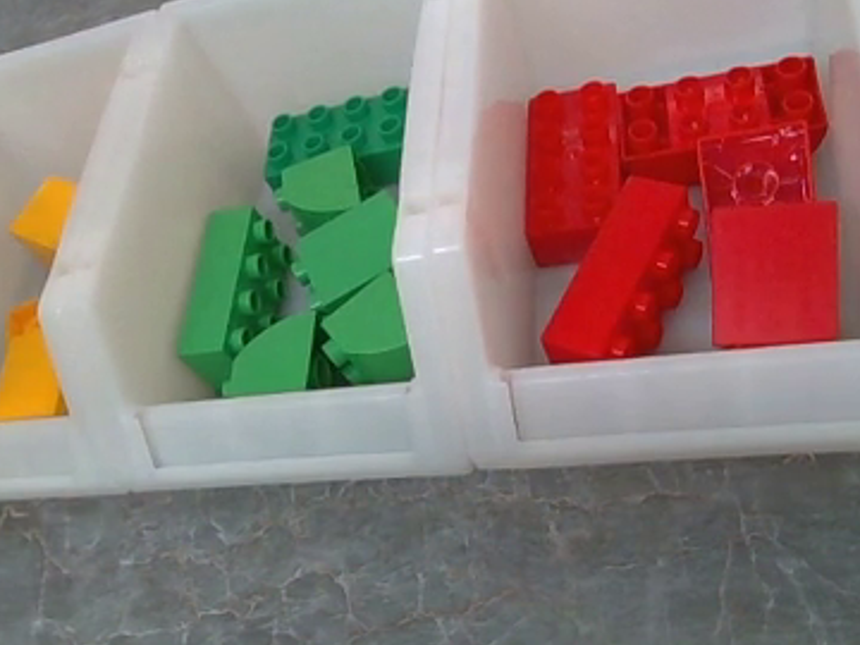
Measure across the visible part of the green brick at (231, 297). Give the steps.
Actual span ≈ 3.2 cm
Edge pixels: (191, 288), (277, 308)
Span in the image = √((277 − 191)² + (308 − 288)²) = 88 px
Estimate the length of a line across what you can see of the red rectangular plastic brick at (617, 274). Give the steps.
Actual span ≈ 3.1 cm
Edge pixels: (586, 257), (674, 305)
Span in the image = √((674 − 586)² + (305 − 257)²) = 100 px
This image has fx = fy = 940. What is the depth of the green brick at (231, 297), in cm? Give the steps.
Depth = focal length × actual span / span in the image = 940 × 3.2 / 88 = 34.2 cm
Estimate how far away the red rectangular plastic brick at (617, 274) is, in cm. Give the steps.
Depth = focal length × actual span / span in the image = 940 × 3.1 / 100 = 29.1 cm
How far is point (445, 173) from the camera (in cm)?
25.6
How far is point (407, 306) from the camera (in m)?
0.252
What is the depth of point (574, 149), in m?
0.315
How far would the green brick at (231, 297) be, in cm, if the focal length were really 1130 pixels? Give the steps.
Depth = focal length × actual span / span in the image = 1130 × 3.2 / 88 = 41.1 cm
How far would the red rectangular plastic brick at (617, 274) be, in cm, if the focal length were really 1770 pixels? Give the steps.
Depth = focal length × actual span / span in the image = 1770 × 3.1 / 100 = 54.9 cm
